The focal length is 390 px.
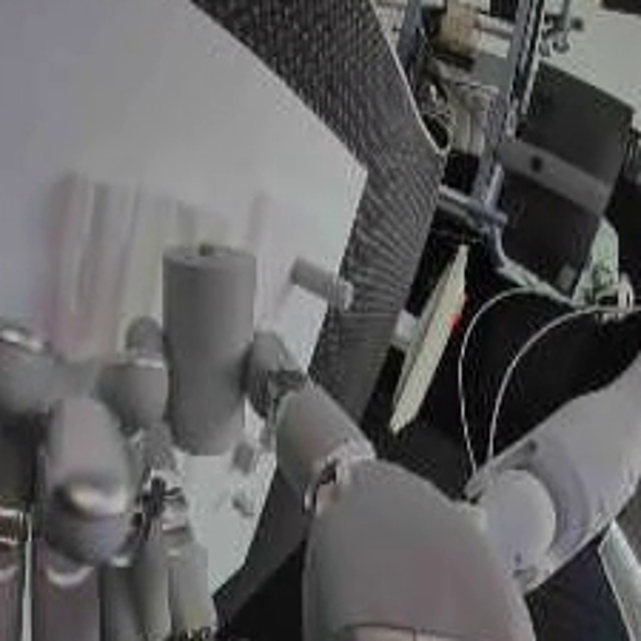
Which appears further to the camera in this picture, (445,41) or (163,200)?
(445,41)

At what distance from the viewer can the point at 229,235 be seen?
20.1cm

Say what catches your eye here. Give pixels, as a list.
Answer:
- grey peg (206, 343)

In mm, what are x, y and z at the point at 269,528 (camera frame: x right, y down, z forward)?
(-64, 226, 484)

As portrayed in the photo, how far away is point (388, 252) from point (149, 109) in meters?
0.430

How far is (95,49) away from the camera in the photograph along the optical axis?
10.7 cm

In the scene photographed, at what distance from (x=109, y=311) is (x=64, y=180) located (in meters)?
0.050

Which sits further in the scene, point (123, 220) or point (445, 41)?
point (445, 41)

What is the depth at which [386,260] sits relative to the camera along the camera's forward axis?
533mm

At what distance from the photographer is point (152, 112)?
136 mm

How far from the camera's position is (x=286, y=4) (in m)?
0.192

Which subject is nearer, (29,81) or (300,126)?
(29,81)

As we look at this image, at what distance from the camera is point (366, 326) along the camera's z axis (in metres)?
0.560

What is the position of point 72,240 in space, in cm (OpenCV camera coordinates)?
(-8.7, -2.7, 11.9)

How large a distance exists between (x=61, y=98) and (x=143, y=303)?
0.081 metres

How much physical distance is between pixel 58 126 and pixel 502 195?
1490 mm

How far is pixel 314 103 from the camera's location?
251mm

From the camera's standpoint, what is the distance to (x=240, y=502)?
0.984ft
